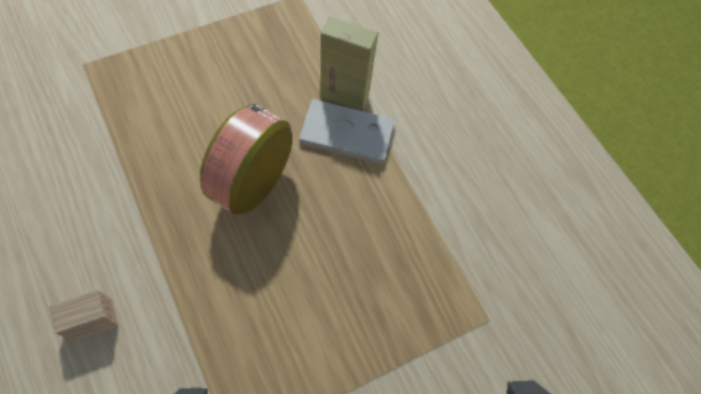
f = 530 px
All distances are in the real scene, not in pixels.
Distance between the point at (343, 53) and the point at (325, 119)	7 cm
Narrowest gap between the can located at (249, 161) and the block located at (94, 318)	11 cm
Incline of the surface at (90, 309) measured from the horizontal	0°
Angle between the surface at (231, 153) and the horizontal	24°
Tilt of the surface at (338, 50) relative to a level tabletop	90°
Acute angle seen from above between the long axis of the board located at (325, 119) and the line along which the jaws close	15°
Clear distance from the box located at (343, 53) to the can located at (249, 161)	7 cm
